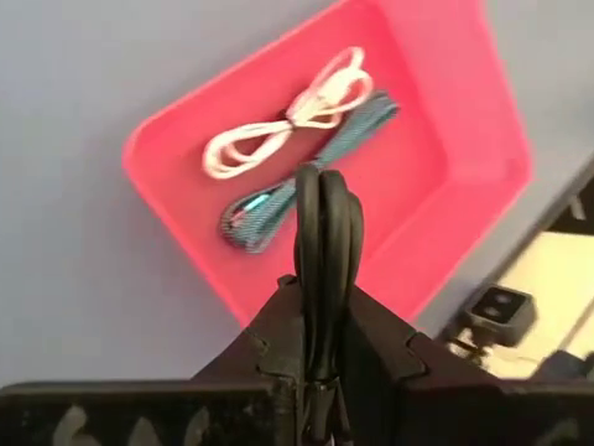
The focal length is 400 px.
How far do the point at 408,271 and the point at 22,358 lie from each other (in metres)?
0.24

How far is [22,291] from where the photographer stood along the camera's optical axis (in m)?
0.20

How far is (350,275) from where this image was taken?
0.296 ft

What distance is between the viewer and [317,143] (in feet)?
0.94

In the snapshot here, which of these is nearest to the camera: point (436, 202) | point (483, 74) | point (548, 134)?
point (483, 74)

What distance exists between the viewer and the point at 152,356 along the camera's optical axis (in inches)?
9.48

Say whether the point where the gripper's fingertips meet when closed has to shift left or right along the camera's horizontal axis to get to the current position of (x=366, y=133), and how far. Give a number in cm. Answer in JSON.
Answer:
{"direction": "right", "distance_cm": 4.5}

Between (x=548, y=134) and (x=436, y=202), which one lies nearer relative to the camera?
(x=436, y=202)

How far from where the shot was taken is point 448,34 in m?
0.30

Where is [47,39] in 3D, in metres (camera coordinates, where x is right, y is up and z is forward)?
(-0.127, 0.094, 0.199)

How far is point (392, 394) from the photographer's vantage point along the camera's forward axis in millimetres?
64

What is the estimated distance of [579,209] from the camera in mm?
704

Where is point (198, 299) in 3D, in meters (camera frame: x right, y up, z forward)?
(-0.063, -0.049, 0.253)

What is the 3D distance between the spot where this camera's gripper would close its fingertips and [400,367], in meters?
0.05

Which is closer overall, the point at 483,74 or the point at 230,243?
the point at 230,243

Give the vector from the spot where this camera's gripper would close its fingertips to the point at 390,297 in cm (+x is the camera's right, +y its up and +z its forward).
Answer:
(5.8, -3.2, 17.0)

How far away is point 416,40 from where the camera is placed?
0.32 meters

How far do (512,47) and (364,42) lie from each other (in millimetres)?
190

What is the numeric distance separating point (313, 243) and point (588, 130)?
1.758ft

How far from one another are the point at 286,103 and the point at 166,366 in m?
0.19

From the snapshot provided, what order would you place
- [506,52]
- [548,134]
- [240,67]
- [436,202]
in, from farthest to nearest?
[548,134]
[506,52]
[436,202]
[240,67]

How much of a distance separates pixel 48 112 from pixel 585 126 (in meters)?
0.55

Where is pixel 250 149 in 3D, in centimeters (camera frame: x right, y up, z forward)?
(-3.0, 4.7, 25.7)

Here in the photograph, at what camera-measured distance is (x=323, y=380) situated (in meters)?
0.09

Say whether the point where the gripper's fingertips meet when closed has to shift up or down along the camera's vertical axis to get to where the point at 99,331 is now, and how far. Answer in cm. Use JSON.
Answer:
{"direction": "down", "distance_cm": 4.2}

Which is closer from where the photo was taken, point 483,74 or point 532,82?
point 483,74

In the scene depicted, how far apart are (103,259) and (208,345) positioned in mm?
87
